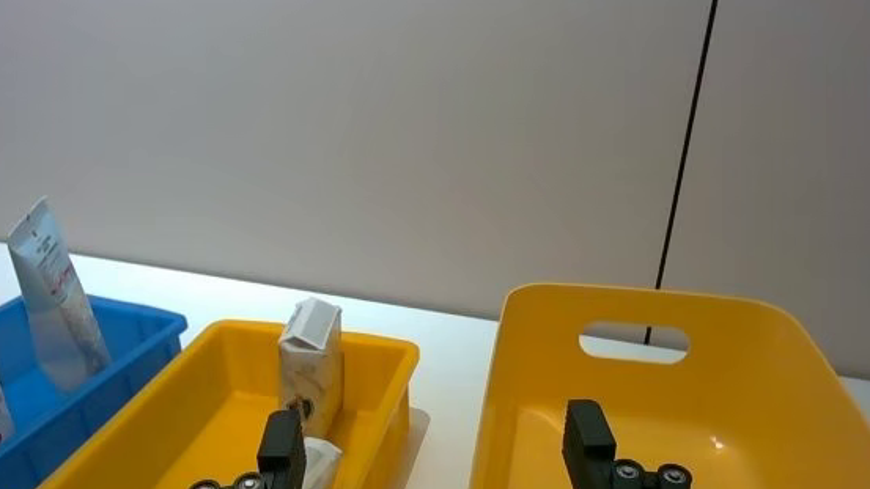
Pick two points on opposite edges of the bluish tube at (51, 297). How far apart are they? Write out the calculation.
True span ≈ 4.1 cm
Endpoints: (26, 308), (81, 286)
Span in pixels = √((81 - 26)² + (308 - 286)²) = 59 px
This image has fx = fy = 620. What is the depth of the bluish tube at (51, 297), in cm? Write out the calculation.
Distance from the camera = focal length · true span / span in pixels = 620 · 4.1 / 59 = 43.1 cm
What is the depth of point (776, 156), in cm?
49.8
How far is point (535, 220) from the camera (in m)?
0.593
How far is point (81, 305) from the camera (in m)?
0.471
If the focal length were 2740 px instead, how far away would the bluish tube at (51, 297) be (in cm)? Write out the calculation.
Distance from the camera = focal length · true span / span in pixels = 2740 · 4.1 / 59 = 190.4 cm
